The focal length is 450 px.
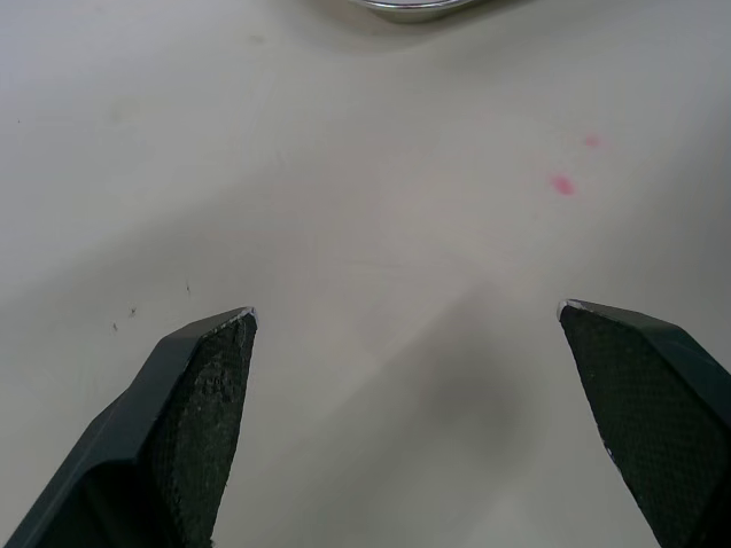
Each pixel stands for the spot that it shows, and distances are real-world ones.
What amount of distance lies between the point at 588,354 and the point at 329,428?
6.8 cm

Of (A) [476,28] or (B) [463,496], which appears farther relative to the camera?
(A) [476,28]

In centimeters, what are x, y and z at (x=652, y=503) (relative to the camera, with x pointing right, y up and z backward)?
(4.6, -3.7, -7.2)

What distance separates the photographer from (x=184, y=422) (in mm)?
63

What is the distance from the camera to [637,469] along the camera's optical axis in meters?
0.08

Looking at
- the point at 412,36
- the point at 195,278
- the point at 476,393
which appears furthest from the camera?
the point at 412,36

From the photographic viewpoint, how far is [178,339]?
7.3cm

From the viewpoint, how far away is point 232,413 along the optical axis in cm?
8.3

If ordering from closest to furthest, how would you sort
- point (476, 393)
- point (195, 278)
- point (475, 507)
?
point (475, 507)
point (476, 393)
point (195, 278)

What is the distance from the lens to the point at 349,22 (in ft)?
0.73

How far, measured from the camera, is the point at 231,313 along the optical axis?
0.303 feet

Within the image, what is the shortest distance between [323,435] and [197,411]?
59mm

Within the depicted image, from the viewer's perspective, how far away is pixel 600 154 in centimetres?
17.9

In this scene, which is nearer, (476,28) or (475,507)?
(475,507)

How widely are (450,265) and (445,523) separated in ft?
0.26

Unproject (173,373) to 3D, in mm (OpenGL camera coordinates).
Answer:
(-28, -14, -65)

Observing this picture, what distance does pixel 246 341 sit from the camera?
0.09m

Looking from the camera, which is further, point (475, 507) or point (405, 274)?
point (405, 274)

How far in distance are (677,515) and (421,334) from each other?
0.08 m

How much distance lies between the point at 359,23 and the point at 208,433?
21.3cm

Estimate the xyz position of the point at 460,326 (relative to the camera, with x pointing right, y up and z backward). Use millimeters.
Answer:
(30, -16, -141)

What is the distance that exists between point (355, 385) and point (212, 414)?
2.45 inches

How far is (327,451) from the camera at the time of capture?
117 millimetres
